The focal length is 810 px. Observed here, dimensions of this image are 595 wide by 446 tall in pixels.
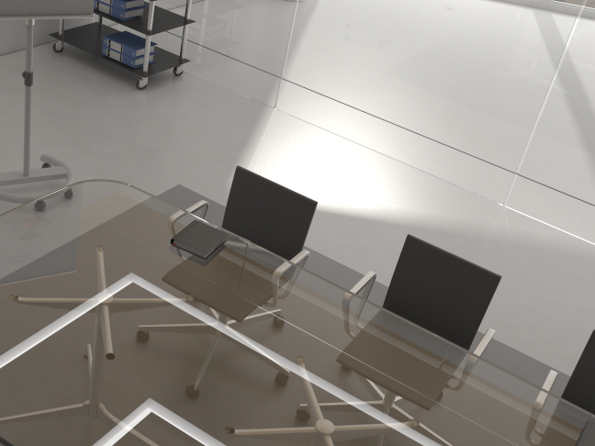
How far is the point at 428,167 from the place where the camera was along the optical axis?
584 centimetres

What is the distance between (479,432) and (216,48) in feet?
14.5

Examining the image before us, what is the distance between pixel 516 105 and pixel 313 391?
130 inches

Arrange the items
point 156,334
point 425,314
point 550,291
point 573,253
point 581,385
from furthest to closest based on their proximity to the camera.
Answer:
point 573,253 → point 550,291 → point 425,314 → point 581,385 → point 156,334

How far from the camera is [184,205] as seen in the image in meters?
4.83

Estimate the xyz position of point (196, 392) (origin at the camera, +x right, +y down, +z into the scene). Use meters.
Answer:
(-0.31, 0.53, 2.53)

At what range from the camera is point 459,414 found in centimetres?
269

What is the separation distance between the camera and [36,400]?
2362mm

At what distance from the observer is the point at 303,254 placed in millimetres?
3452

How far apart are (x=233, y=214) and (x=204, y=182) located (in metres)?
1.43

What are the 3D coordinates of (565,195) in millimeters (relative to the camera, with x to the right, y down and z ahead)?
(1751, -183, 5416)

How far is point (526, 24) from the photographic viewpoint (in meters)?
5.14

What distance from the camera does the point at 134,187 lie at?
11.5 feet

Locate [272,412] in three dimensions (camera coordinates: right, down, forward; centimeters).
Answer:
(-8, 59, 252)

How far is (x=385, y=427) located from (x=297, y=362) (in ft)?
1.21

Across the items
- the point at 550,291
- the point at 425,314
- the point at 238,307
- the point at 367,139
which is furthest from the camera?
the point at 367,139

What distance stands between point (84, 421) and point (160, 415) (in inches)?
8.7

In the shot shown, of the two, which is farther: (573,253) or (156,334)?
(573,253)

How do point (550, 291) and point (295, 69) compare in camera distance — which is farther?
point (295, 69)

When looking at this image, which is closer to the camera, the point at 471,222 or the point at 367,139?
the point at 471,222

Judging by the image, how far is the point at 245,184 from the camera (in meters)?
3.67

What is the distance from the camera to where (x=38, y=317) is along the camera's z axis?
2.67 meters

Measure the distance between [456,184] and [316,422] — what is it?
3.53 metres
